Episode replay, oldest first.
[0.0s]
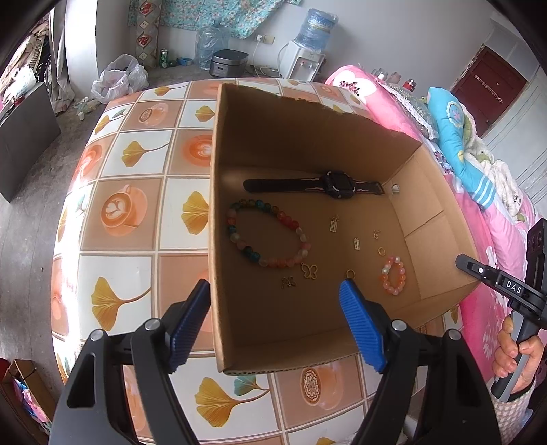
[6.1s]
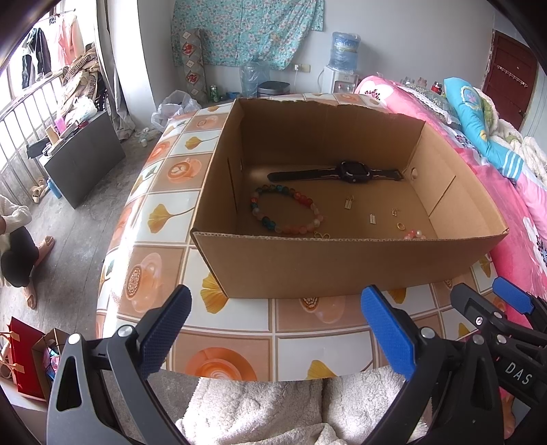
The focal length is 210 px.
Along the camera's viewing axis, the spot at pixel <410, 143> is 28.1 cm out.
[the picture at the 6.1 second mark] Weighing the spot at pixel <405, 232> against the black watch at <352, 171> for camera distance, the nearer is the spot at pixel <405, 232>.
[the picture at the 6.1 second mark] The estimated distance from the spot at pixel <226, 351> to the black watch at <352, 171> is 29.3 cm.
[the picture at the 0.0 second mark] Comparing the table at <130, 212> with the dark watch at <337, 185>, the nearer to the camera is the table.
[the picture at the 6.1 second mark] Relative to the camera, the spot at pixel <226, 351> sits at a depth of 16.9 cm.
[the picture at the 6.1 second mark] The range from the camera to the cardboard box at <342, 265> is 13.9 cm.
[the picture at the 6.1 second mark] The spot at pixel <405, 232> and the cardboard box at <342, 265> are 17.7 cm apart.
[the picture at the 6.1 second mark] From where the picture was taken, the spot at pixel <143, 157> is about 116.1 cm away.
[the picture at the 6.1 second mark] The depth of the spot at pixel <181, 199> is 28.3 cm.
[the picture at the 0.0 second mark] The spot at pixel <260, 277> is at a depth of 20.5 cm.
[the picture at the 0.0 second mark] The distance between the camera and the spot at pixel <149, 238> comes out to 18.9 cm.
